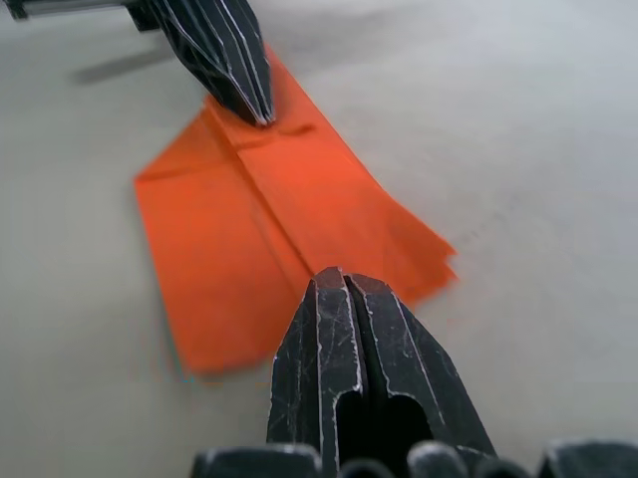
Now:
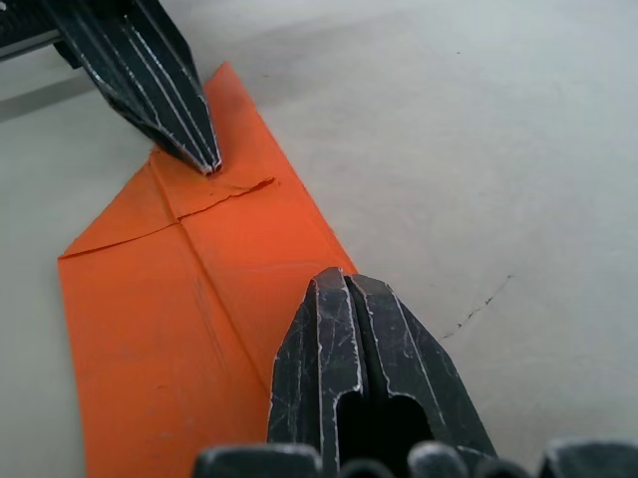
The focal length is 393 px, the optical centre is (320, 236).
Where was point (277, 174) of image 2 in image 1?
[315, 121]
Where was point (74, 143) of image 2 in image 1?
[135, 99]
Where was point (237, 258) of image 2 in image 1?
[287, 178]
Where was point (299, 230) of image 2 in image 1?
[338, 159]
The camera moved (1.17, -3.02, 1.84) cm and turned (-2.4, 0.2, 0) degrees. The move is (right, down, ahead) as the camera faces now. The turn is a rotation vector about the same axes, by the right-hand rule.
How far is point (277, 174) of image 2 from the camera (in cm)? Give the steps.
Same point in image 1: (315, 121)
Lens distortion: small
With the camera's turn undone = (315, 121) rotated by (2.4, -0.2, 0) degrees = (314, 103)
Shift in y = 103 - 174 = -71 px
Pixels from centre = 103 - 236 = -133 px
Depth = (focal length * move down - pixels from centre * move ahead) / shift = (393 * (-3.02) - (-133) * 1.84) / (-71) = (-1186.86 - (-244.72)) / (-71) = -942.14 / (-71) = 13.3 cm
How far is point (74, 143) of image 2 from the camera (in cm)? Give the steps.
Same point in image 1: (135, 99)
Lens distortion: small
With the camera's turn undone = (135, 99) rotated by (2.4, -0.2, 0) degrees = (130, 80)
Shift in y = 80 - 143 = -63 px
Pixels from centre = 80 - 236 = -156 px
Depth = (focal length * move down - pixels from centre * move ahead) / shift = (393 * (-3.02) - (-156) * 1.84) / (-63) = (-1186.86 - (-287.04)) / (-63) = -899.82 / (-63) = 14.3 cm
